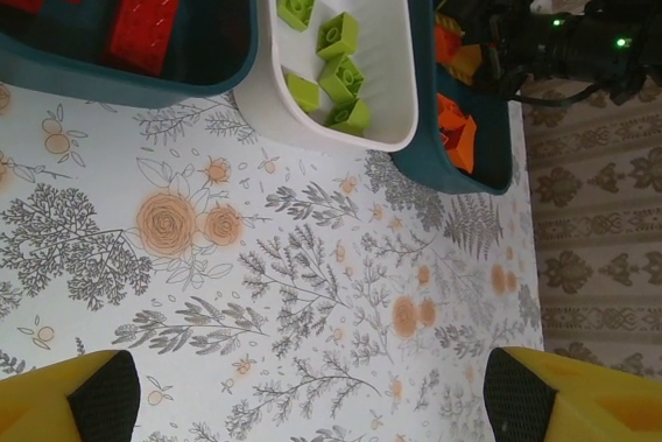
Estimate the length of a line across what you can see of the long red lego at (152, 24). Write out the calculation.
True span ≈ 3.2 cm
Opposite edges: (118, 14), (172, 30)
Apparent span = sqrt((172 - 118)^2 + (30 - 14)^2) = 56 px
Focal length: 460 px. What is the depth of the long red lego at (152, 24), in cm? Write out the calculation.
Depth = focal length * true span / apparent span = 460 * 3.2 / 56 = 26.3 cm
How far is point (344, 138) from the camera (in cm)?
31.6
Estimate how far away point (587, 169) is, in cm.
72.2
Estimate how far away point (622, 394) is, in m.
0.069
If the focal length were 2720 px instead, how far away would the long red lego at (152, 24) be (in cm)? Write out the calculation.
Depth = focal length * true span / apparent span = 2720 * 3.2 / 56 = 155.4 cm
